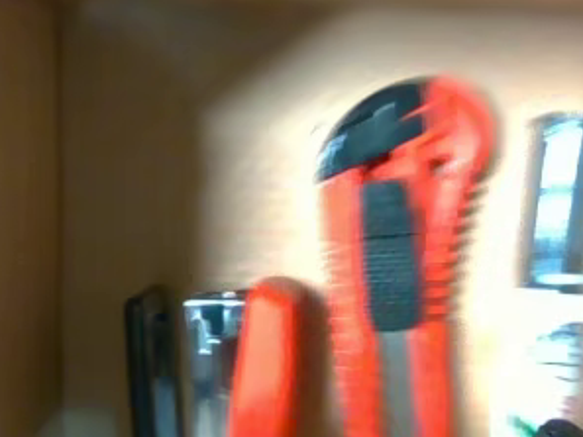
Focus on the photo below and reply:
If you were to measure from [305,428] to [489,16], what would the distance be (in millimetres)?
106

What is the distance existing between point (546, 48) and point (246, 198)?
0.248 ft

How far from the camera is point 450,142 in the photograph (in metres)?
0.141

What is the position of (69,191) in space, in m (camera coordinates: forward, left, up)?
(0.159, 0.056, 0.007)

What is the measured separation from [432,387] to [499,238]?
3.8 cm

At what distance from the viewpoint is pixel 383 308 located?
0.477ft

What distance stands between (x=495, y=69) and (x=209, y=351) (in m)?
0.093

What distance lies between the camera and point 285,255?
0.507ft

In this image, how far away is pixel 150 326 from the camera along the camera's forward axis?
15.4 cm

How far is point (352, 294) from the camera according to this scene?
0.146m

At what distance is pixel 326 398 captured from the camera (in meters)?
0.156

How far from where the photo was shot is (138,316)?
0.153m

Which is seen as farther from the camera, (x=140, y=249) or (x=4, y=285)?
(x=140, y=249)

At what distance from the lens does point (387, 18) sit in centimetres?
14.7

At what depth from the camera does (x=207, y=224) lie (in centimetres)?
15.6

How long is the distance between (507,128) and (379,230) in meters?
0.037

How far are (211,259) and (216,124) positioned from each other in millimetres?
33

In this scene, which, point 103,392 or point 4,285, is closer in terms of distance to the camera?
point 4,285

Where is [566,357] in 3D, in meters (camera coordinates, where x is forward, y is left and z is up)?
(0.147, -0.063, -0.032)

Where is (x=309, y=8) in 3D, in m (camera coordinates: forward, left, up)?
(0.148, -0.004, 0.047)
